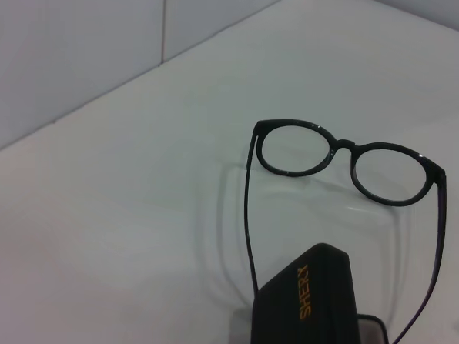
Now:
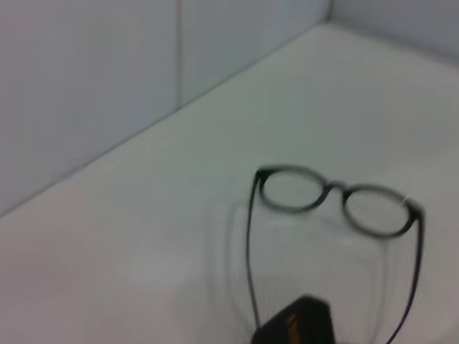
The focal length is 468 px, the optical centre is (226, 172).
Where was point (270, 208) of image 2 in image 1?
[267, 171]
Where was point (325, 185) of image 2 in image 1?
[332, 144]
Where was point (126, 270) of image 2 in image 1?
[101, 236]
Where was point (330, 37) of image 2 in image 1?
[325, 1]
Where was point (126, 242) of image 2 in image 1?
[101, 205]
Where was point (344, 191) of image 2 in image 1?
[353, 151]
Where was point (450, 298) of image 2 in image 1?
out of view
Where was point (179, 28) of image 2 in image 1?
out of view
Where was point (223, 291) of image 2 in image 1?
[216, 261]
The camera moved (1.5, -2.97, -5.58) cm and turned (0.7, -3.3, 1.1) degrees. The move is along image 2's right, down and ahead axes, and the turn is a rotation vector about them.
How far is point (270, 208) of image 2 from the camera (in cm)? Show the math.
Same point in image 1: (267, 171)
Lens distortion: small
Without the rotation = (267, 171) rotated by (-0.7, 3.3, -1.1) degrees = (294, 176)
Disparity in y = 176 - 208 = -32 px
Pixels from centre = 176 - 172 = 4 px
Depth = (focal length * move down - pixels from centre * move ahead) / disparity = (468 * (-2.97) - 4 * (-5.58)) / (-32) = (-1389.96 - (-22.32)) / (-32) = -1367.64 / (-32) = 42.7 cm
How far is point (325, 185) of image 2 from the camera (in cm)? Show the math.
Same point in image 1: (332, 144)
Lens distortion: small
Without the rotation = (332, 144) rotated by (-0.7, 3.3, -1.1) degrees = (360, 147)
Disparity in y = 147 - 185 = -38 px
Pixels from centre = 147 - 172 = -25 px
Depth = (focal length * move down - pixels from centre * move ahead) / disparity = (468 * (-2.97) - (-25) * (-5.58)) / (-38) = (-1389.96 - 139.5) / (-38) = -1529.46 / (-38) = 40.2 cm
